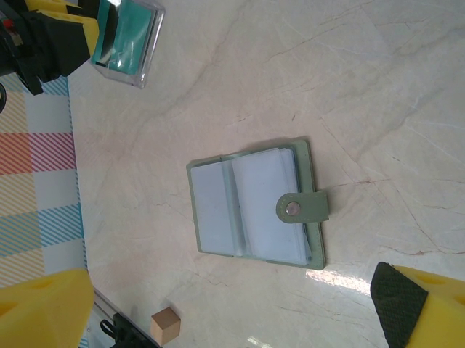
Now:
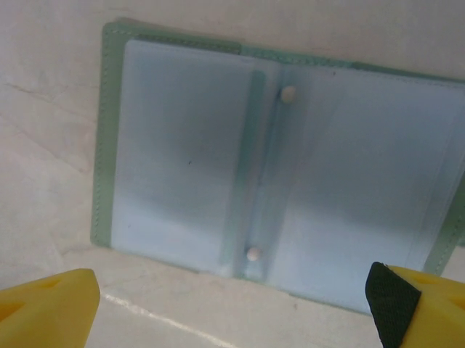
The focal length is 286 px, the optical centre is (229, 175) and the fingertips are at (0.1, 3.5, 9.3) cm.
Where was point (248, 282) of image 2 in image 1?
[252, 259]
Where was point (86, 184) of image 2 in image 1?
[193, 225]
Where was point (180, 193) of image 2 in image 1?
[216, 220]
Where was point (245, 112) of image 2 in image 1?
[224, 182]
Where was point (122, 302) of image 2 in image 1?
[216, 282]
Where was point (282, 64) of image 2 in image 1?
[230, 160]
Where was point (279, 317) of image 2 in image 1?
[272, 278]
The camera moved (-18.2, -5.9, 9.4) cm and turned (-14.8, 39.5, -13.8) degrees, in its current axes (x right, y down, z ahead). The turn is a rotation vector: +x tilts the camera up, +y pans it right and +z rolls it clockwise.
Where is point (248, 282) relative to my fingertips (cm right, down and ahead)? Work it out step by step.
Same point in image 1: (252, 259)
Lens distortion: small
Corrected for the turn = (252, 259) rotated by (14.8, -39.5, 13.8) degrees = (17, 166)
Disparity in x = 17 - 248 = -231 px
Pixels from centre = 17 - 229 = -212 px
Depth = (focal length * move right - pixels from centre * move ahead) / disparity = (286 * (-18.2) - (-212) * 9.4) / (-231) = (-5205.2 - (-1992.8)) / (-231) = -3212.4 / (-231) = 13.9 cm
Right of the camera = (x - centre x) * depth / focal length = (248 - 229) * 13.9 / 286 = 0.9 cm
Down from the camera = (y - centre y) * depth / focal length = (282 - 175) * 13.9 / 286 = 5.2 cm
From the fingertips = (right, down, depth) - fingertips = (0.9, 5.2, 13.9) - (0.1, 3.5, 9.3) = (0.8, 1.7, 4.6) cm
Between the fingers? no
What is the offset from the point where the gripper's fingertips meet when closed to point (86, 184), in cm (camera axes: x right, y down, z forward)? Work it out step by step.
Same point in image 1: (193, 225)
Lens distortion: small
Corrected for the turn = (193, 225) rotated by (14.8, -39.5, 13.8) degrees = (-79, 107)
Disparity in x = -79 - 86 = -165 px
Pixels from centre = -79 - 229 = -308 px
Depth = (focal length * move right - pixels from centre * move ahead) / disparity = (286 * (-18.2) - (-308) * 9.4) / (-165) = (-5205.2 - (-2895.2)) / (-165) = -2310 / (-165) = 14.0 cm
Right of the camera = (x - centre x) * depth / focal length = (86 - 229) * 14.0 / 286 = -7.0 cm
Down from the camera = (y - centre y) * depth / focal length = (184 - 175) * 14.0 / 286 = 0.4 cm
From the fingertips = (right, down, depth) - fingertips = (-7.0, 0.4, 14.0) - (0.1, 3.5, 9.3) = (-7.1, -3.1, 4.7) cm
Between the fingers? no
